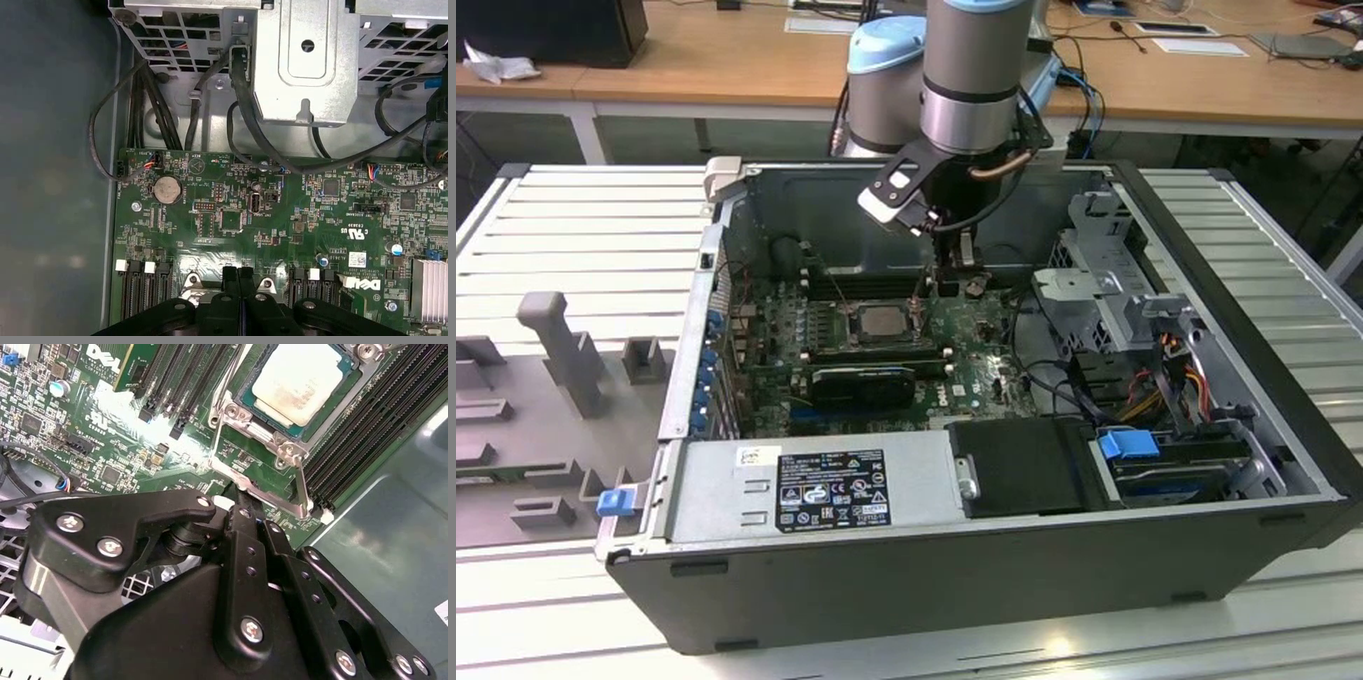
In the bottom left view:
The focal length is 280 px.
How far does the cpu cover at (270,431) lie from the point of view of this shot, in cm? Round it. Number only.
18
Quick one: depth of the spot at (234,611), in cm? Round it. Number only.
6
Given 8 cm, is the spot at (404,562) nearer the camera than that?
nope
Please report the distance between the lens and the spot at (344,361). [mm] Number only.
158
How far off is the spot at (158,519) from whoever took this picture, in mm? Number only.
91
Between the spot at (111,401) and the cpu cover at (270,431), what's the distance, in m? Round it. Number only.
0.10
